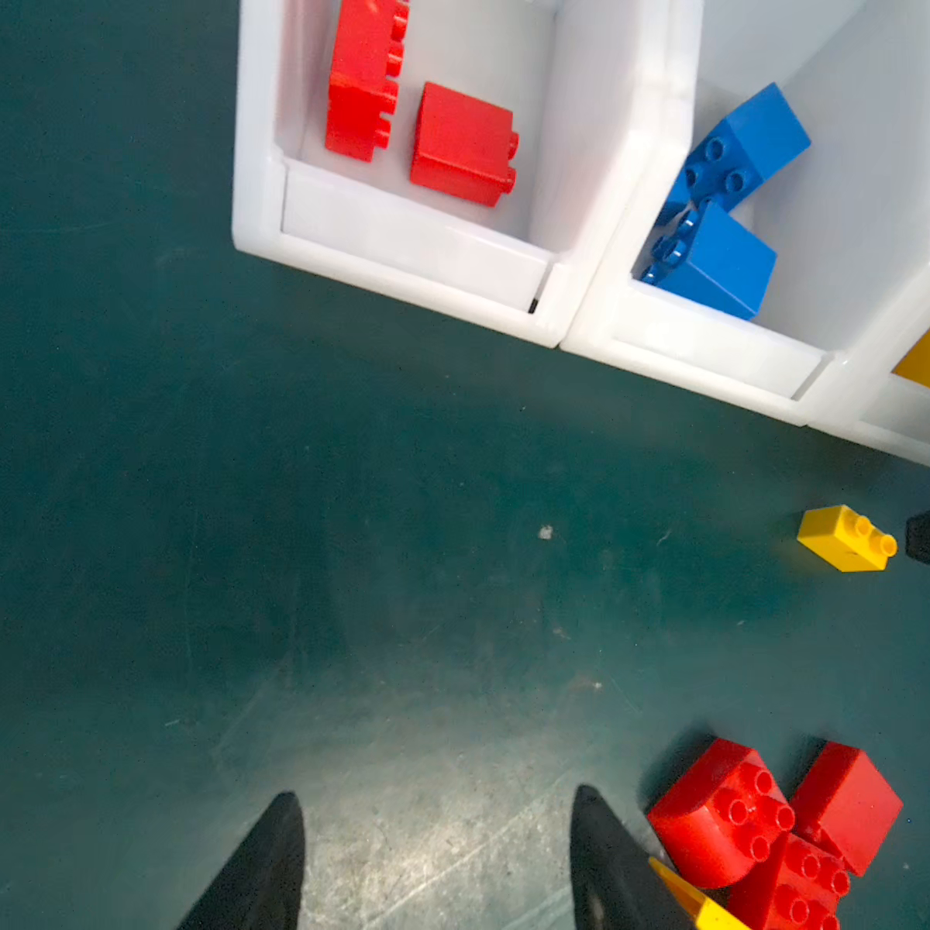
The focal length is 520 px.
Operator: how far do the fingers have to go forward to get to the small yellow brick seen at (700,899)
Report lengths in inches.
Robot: 1.6 inches
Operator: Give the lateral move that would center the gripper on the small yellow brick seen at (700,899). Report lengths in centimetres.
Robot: 9.4 centimetres right
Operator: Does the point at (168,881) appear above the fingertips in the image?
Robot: no
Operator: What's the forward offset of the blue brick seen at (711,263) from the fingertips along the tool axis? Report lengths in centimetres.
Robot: 16.0 centimetres
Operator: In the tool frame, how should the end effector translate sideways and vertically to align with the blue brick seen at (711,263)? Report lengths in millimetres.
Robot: 109 millimetres right / 68 millimetres up
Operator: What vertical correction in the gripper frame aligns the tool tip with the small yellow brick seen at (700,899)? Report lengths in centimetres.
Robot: 12.0 centimetres down
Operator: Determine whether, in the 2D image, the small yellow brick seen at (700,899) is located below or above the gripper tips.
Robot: below
